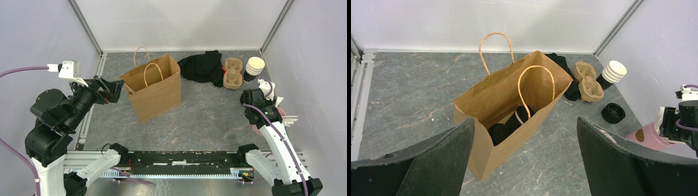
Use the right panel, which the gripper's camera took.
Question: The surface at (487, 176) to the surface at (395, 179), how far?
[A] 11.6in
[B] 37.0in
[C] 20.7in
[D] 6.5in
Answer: [C]

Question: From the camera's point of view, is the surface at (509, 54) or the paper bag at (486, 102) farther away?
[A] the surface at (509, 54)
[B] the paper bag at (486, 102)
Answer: [A]

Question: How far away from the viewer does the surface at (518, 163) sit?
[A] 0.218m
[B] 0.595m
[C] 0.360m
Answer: [B]

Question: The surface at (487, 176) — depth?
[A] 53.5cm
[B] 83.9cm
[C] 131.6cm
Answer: [A]

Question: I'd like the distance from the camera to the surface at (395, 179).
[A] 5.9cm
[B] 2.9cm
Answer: [A]

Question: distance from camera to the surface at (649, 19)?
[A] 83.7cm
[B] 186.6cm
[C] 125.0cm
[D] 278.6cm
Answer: [A]

